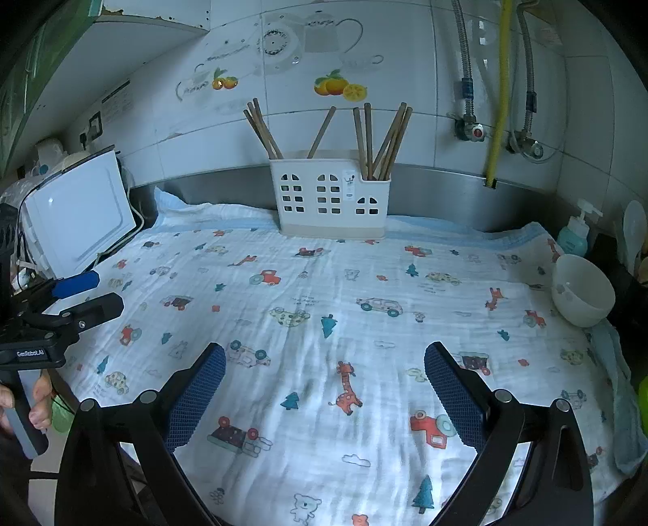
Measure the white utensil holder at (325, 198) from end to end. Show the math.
Actual span ≈ 18.8 cm
Edges: (275, 197), (388, 199)
Span in pixels = √((388 - 275)² + (199 - 197)²) = 113 px
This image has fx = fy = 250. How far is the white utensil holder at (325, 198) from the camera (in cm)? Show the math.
Depth = focal length · actual span / span in pixels = 250 · 18.8 / 113 = 41.6 cm
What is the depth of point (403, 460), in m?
0.15
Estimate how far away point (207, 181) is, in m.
0.51
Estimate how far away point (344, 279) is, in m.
0.33
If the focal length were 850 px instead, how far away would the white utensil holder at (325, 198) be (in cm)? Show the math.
Depth = focal length · actual span / span in pixels = 850 · 18.8 / 113 = 141.4 cm
